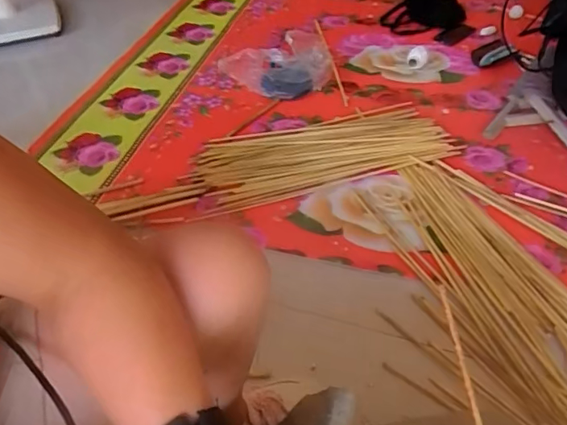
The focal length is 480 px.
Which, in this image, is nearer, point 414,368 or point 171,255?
point 171,255

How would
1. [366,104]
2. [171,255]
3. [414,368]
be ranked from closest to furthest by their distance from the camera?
1. [171,255]
2. [414,368]
3. [366,104]

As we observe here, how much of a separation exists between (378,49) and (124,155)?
0.917 m

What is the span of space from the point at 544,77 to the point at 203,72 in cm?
95.6

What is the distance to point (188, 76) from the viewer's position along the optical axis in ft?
4.906

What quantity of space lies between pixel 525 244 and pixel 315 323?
1.549ft

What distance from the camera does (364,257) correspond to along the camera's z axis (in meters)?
0.993

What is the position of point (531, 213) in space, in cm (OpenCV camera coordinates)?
(54.5, 0.3, 103.3)

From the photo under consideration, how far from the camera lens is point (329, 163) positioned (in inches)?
46.17

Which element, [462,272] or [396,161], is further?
[396,161]

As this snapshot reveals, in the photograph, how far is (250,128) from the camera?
127.1cm

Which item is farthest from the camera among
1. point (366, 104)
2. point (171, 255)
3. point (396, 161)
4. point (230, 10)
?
point (230, 10)

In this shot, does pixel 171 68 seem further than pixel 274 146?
Yes

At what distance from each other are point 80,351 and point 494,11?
5.898 ft

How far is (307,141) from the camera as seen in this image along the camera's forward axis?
47.61 inches

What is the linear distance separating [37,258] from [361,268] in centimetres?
75.2

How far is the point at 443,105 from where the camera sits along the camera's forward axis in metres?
1.363

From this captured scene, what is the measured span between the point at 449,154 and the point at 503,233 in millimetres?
261

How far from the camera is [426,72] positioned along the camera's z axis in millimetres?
1523

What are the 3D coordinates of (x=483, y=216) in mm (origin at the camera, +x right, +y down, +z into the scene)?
(438, 8, 1030)

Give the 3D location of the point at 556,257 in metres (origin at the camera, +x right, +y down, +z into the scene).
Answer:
(0.555, 0.091, 0.955)

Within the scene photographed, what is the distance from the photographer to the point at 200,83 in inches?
57.84

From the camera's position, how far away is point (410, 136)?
121.1 centimetres
